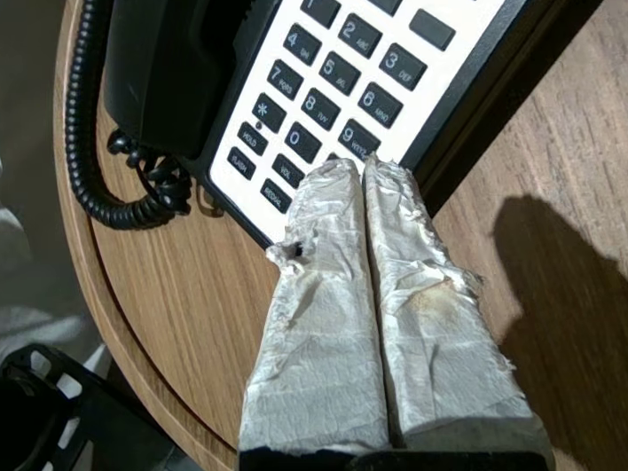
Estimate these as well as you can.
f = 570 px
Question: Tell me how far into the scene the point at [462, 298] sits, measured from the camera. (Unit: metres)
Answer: 0.089

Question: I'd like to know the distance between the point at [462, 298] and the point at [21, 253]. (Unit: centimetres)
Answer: 58.2

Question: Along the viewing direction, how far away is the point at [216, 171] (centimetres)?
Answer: 24.6

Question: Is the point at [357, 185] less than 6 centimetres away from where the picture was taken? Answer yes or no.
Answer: no

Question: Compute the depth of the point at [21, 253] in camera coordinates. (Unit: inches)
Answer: 22.6

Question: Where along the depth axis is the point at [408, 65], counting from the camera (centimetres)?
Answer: 18.0

